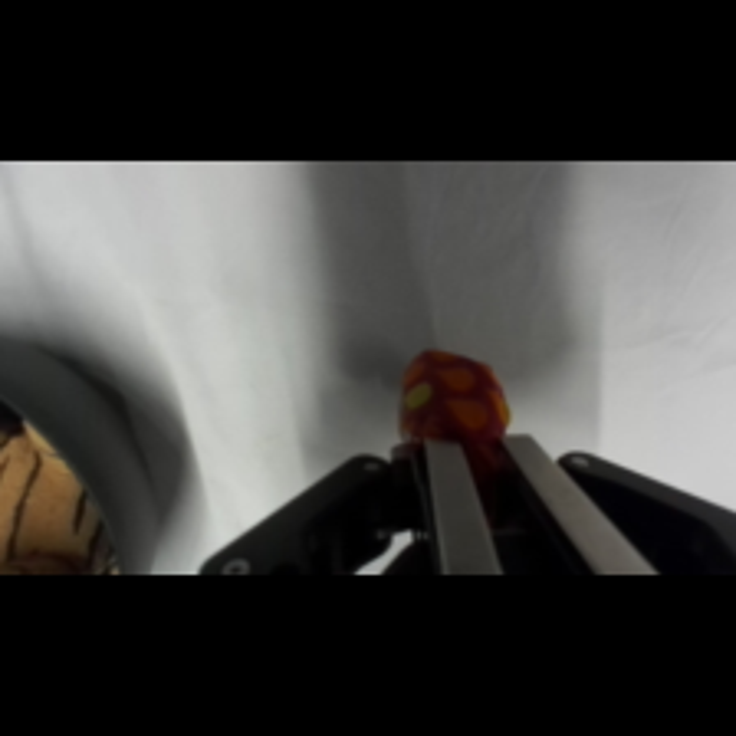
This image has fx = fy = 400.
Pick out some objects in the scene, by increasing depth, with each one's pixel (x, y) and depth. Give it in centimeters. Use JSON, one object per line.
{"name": "dark gray round container", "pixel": [64, 405], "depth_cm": 13.4}
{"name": "tiger striped plush toy", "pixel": [50, 524], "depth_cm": 15.1}

